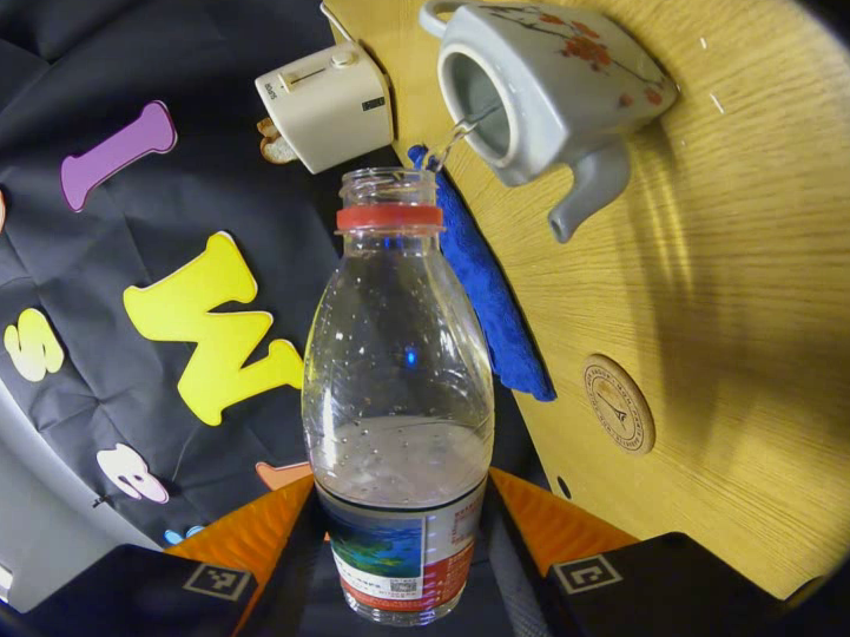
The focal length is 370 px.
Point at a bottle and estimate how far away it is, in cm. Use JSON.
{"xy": [394, 355], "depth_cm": 9.0}
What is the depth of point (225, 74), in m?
0.506
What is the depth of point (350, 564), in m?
0.098
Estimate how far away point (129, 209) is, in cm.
55.4
